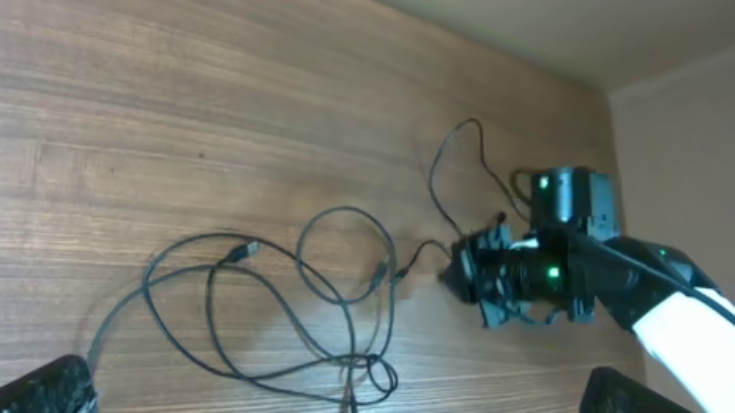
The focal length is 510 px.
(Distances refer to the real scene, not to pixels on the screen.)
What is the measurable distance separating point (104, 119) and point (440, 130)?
44.0cm

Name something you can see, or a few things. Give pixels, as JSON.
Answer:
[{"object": "cables", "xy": [297, 314]}]

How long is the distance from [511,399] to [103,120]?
61.7cm

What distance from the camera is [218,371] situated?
0.487 meters

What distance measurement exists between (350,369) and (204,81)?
0.354 m

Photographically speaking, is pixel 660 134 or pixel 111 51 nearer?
pixel 111 51

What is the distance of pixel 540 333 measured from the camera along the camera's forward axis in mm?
775

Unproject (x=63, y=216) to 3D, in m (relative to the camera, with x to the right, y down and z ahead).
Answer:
(-0.266, 0.009, 0.434)

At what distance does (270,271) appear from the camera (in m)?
0.539

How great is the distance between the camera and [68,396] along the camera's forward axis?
0.277ft

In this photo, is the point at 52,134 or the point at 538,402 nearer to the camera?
the point at 52,134

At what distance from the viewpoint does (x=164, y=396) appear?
1.490 feet

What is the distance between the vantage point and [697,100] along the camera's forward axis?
0.911 meters

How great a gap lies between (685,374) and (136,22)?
0.572 m

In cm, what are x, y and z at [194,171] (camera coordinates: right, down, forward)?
(-17.6, -3.6, 51.1)

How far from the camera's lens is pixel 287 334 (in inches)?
21.13

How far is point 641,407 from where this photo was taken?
0.263 feet
